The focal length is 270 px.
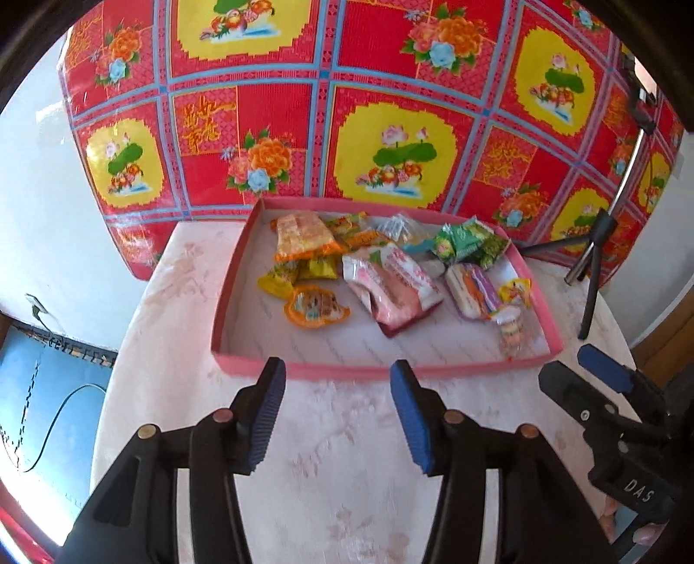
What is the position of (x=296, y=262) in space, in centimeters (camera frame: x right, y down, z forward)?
(-3.1, -2.6, 20.9)

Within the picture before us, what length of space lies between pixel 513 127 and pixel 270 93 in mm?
226

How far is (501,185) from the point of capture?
0.229 m

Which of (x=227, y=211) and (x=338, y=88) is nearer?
(x=338, y=88)

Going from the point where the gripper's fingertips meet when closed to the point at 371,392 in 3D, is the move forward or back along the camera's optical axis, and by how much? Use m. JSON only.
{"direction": "forward", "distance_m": 0.038}

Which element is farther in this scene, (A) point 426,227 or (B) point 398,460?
(A) point 426,227

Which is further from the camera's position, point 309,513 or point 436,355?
point 436,355

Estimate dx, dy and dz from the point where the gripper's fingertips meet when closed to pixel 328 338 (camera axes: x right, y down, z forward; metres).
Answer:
(-0.005, -0.004, 0.060)

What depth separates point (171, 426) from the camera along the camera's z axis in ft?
0.438

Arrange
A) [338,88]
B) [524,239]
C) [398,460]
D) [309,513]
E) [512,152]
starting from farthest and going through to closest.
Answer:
1. [524,239]
2. [512,152]
3. [338,88]
4. [398,460]
5. [309,513]

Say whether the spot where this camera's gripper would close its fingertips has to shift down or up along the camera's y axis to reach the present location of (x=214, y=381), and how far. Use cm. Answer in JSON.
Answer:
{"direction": "down", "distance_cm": 2.3}

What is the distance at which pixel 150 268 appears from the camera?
0.318 meters

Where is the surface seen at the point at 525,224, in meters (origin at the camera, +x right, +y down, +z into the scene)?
(0.241, -0.090, 0.265)

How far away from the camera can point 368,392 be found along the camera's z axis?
16.9cm

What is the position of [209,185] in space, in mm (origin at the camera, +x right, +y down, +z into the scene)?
(-130, -113, 234)

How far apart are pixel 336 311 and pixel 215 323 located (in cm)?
8.3

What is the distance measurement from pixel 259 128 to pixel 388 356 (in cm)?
21.9

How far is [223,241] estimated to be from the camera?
244 mm

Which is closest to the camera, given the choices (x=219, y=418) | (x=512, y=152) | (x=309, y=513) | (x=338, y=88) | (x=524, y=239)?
(x=219, y=418)

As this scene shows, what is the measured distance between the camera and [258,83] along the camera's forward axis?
0.160 metres

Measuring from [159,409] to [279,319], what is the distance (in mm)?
112

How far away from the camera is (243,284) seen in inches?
8.15

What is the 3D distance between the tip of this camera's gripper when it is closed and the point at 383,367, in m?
0.034

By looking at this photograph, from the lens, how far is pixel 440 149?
208 millimetres

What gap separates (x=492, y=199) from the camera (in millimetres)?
245

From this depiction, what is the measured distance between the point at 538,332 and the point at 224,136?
352mm

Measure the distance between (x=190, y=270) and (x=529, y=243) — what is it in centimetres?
40.7
